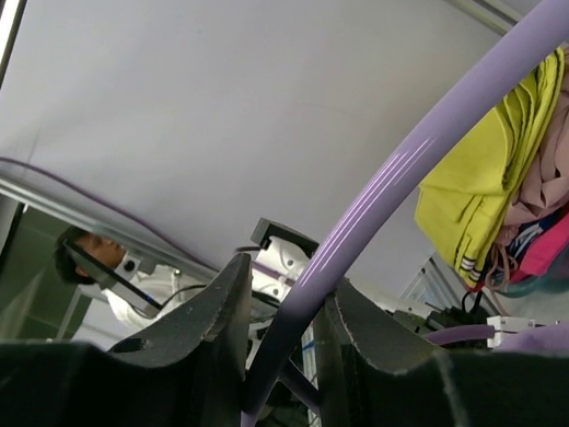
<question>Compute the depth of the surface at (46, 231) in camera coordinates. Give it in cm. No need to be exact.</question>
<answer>about 382 centimeters</answer>
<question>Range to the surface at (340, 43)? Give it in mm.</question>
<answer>about 756 millimeters</answer>
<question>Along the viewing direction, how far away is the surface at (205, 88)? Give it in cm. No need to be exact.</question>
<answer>about 79 centimeters</answer>
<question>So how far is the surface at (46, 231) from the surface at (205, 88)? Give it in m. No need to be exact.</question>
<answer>about 3.63 meters</answer>
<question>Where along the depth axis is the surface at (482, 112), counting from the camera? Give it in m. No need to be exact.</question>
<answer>about 0.08 meters</answer>
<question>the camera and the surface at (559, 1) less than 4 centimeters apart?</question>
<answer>no</answer>
